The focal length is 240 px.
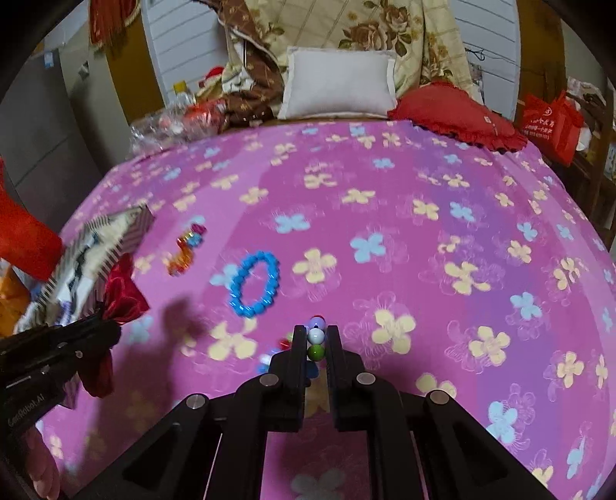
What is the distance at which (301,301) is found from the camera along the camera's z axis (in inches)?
8.17

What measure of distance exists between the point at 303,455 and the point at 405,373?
96 millimetres

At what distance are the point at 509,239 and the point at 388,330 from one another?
0.215 meters

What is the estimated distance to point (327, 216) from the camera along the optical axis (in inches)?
10.91

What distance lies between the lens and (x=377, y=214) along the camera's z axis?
27.0cm

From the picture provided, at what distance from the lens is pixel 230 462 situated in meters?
0.041

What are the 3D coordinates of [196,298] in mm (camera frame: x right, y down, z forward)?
(-116, 27, 223)

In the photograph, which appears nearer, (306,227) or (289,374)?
(289,374)

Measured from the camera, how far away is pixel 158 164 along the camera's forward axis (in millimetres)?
560

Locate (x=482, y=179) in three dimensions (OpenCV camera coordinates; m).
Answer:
(0.305, -0.165, 0.313)

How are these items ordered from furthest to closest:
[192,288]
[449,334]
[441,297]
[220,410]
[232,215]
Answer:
1. [232,215]
2. [192,288]
3. [441,297]
4. [449,334]
5. [220,410]

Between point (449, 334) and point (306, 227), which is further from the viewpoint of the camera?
point (306, 227)

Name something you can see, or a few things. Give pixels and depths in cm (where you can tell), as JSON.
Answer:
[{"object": "white pillow", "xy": [339, 87], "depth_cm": 62.1}, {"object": "multicoloured bead bracelet", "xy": [316, 337]}, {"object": "red bag", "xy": [550, 123]}, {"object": "blue bead bracelet", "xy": [254, 284]}, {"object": "red cushion", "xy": [457, 117], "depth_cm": 42.7}]

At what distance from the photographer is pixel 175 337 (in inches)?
7.71

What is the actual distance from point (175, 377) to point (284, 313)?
0.385 feet

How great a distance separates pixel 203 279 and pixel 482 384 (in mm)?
285

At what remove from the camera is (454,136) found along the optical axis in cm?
42.7

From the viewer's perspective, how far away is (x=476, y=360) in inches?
5.87
